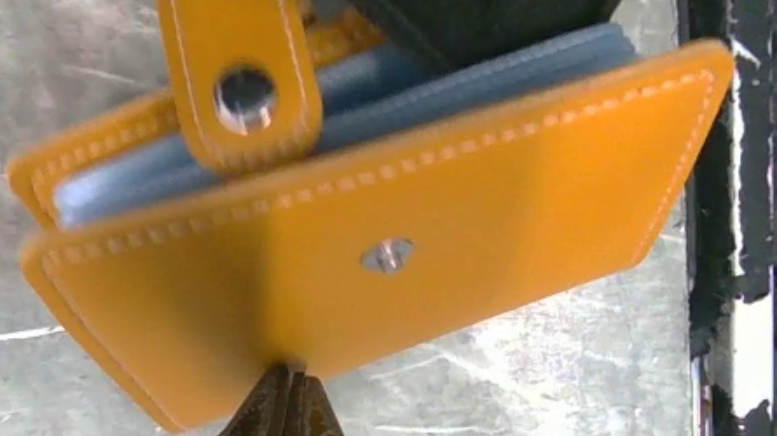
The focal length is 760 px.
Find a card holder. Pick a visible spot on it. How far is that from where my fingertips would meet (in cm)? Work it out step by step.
Where the fingertips would meet: pixel (295, 389), depth ≈ 14.9 cm
Card holder: pixel (309, 262), depth ≈ 11.8 cm
Forward = object depth - fingertip depth = 11.8 - 14.9 = -3.1 cm
Right of the fingertips ≈ 0.4 cm
Down from the fingertips ≈ -2.3 cm
Total distance = sqrt(forward^2 + right^2 + down^2) = sqrt((-3.1)^2 + 0.4^2 + (-2.3)^2) = 3.9 cm
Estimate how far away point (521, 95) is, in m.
0.11
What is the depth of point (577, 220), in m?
0.13
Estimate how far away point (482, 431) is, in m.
0.18
